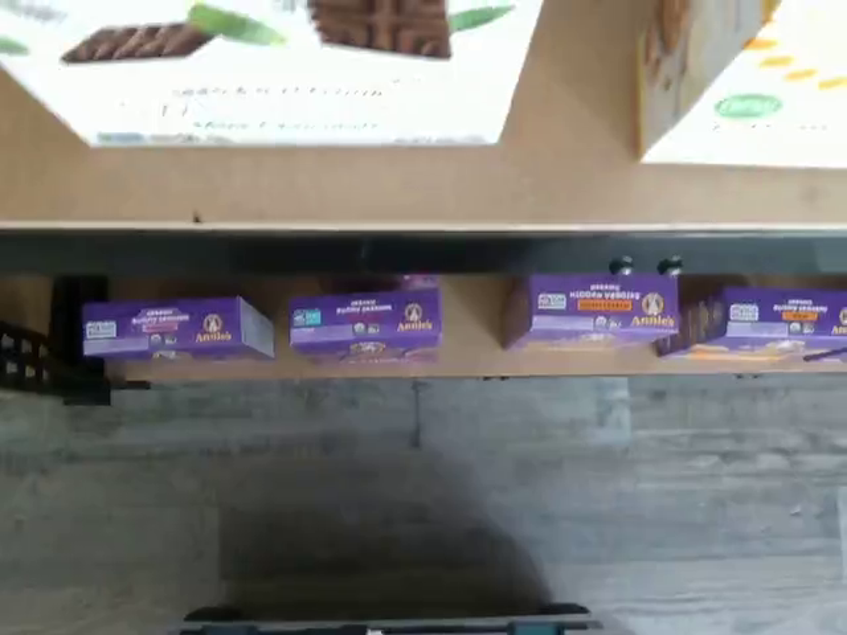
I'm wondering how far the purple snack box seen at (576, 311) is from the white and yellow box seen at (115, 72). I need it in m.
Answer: 0.559 m
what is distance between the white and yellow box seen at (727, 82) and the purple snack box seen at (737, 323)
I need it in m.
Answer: 0.574 m
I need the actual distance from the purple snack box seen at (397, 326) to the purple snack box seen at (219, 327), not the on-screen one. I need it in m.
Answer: 0.161 m
